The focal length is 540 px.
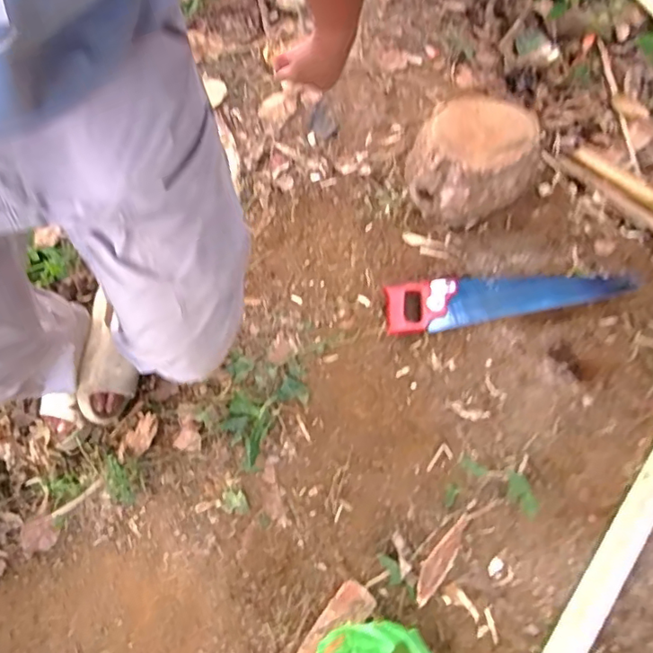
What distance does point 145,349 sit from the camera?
0.63 meters

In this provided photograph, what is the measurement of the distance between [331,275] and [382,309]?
0.13 metres

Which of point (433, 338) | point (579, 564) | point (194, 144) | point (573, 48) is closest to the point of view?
point (194, 144)

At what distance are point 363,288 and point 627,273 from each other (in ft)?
1.61

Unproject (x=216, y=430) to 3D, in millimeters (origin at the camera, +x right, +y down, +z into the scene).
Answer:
(-209, 188, 1005)

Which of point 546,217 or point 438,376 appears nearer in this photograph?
point 438,376

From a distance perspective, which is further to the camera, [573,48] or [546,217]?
[573,48]

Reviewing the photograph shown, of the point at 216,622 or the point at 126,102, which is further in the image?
the point at 216,622

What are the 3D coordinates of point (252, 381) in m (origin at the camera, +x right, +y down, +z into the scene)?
(-0.147, 0.099, 1.032)

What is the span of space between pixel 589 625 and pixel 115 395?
803 mm

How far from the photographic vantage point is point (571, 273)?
1.09 meters

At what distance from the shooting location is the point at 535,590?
0.89 m

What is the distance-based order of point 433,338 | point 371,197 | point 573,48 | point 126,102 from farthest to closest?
1. point 573,48
2. point 371,197
3. point 433,338
4. point 126,102

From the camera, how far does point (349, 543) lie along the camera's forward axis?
38.90 inches

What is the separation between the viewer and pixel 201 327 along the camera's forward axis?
0.60 meters

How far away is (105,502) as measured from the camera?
0.99 metres

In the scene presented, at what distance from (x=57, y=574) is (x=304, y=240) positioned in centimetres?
81.0

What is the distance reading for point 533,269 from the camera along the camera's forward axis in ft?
3.49

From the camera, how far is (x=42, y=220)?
511mm

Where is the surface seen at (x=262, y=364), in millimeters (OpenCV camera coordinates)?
(-128, 67, 1035)

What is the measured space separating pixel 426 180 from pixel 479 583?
2.172 ft

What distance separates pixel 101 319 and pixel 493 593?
0.80 metres

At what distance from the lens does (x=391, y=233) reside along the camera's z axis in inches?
42.80
